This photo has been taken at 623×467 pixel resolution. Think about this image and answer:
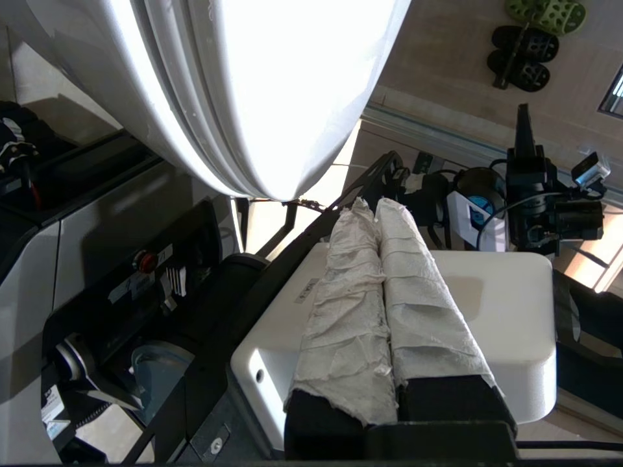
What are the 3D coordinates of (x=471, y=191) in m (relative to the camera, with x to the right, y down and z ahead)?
(0.233, -0.061, 0.601)

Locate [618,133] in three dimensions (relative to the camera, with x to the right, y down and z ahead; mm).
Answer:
(1096, -357, 1439)

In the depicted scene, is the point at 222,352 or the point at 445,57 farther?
the point at 445,57

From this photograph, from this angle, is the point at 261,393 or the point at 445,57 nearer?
the point at 261,393

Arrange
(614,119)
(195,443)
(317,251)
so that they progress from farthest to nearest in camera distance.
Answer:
(614,119) > (317,251) > (195,443)

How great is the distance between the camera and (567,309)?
1.004ft

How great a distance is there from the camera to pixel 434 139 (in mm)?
1189

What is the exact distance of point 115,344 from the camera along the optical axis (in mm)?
588

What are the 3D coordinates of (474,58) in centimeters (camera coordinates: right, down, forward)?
(62.4, -67.1, 157.6)

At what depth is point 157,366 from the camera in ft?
1.442

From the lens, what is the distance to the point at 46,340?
0.433 m

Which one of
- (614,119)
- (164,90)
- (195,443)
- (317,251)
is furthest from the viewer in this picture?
(614,119)

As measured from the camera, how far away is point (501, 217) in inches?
23.13

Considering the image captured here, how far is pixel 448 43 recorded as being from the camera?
1.600m

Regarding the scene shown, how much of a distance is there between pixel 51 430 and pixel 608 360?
0.641m

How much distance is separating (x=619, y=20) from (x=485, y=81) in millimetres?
452

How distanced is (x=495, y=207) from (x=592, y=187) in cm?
12.2

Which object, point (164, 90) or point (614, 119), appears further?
point (614, 119)

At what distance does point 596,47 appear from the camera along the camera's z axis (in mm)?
1409

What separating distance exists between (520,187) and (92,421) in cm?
70.8

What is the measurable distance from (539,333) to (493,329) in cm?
3.1

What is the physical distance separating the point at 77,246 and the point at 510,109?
1593 millimetres

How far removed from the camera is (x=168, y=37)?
154 mm
